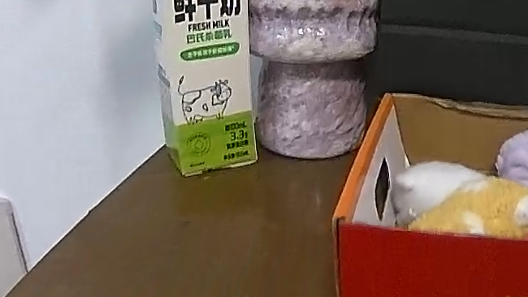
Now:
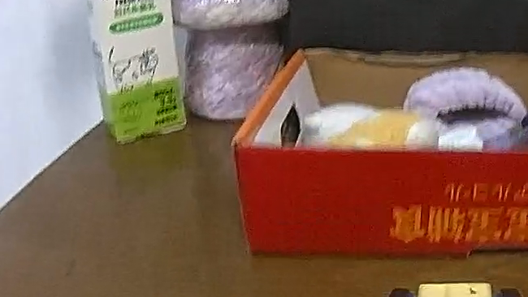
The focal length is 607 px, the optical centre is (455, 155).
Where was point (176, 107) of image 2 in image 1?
[248, 142]
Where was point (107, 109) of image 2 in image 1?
[172, 139]
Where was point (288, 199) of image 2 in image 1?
[391, 280]
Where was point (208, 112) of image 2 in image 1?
[281, 148]
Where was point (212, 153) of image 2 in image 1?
[287, 199]
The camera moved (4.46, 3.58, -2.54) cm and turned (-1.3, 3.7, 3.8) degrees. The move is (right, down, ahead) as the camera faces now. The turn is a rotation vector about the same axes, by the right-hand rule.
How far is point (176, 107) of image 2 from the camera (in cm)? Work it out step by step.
Same point in image 1: (248, 142)
Lens distortion: too large to triangulate
Estimated depth ≈ 53.0 cm
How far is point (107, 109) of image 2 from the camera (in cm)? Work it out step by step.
Same point in image 1: (172, 139)
Lens distortion: too large to triangulate
Estimated depth ≈ 50.3 cm
